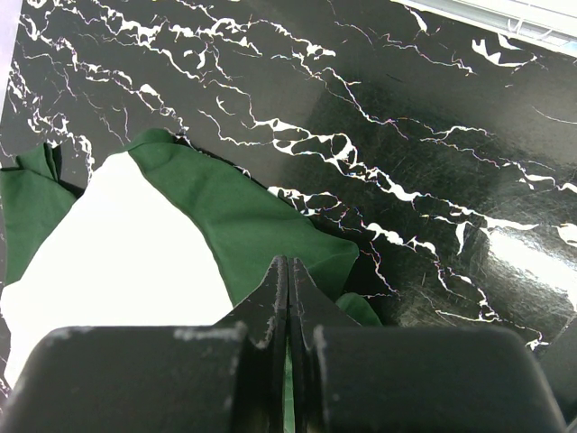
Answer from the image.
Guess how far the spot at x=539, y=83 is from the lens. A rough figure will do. It's about 22 centimeters away.
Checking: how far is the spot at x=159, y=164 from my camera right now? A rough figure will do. It's about 33 centimeters away.
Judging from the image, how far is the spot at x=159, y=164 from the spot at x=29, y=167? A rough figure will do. Around 30 centimeters.
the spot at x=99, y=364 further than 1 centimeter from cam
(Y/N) Y
